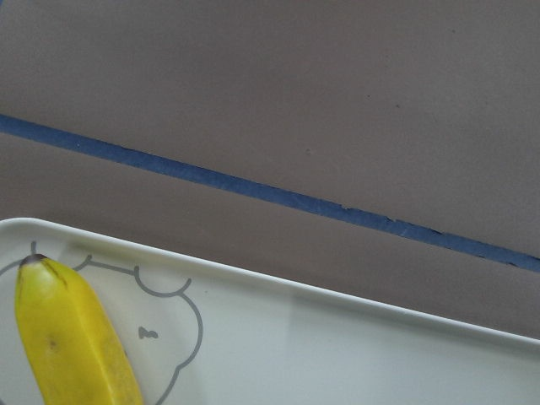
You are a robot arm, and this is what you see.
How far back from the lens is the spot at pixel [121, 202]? 222 mm
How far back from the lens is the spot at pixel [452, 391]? 232 mm
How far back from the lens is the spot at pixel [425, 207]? 253 mm
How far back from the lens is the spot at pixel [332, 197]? 244 mm
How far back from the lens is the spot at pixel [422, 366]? 231 mm
